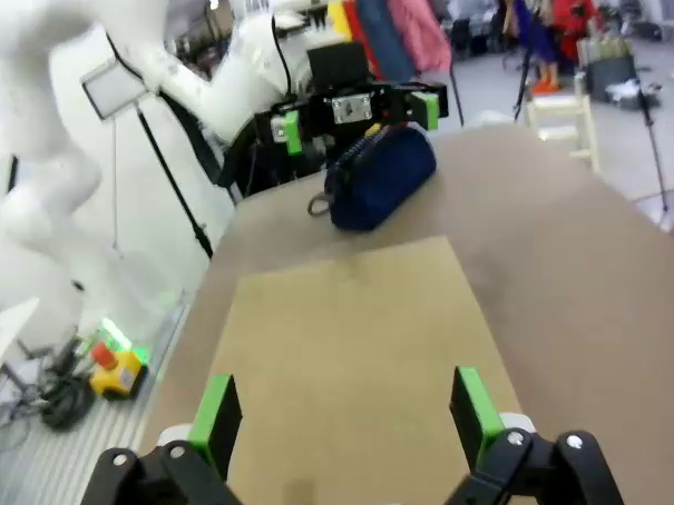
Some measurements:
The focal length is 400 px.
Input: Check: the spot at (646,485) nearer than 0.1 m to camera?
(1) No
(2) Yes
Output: 1
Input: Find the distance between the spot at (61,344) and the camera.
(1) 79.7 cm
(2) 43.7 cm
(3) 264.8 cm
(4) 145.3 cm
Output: 1
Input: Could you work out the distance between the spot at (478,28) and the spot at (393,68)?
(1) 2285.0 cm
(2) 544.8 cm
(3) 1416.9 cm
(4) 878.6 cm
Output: 2
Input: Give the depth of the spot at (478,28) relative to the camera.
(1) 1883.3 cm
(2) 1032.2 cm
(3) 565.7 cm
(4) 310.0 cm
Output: 3
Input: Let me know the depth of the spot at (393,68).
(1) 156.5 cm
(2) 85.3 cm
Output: 1
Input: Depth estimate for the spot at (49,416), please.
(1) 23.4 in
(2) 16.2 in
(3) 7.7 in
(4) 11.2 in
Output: 1
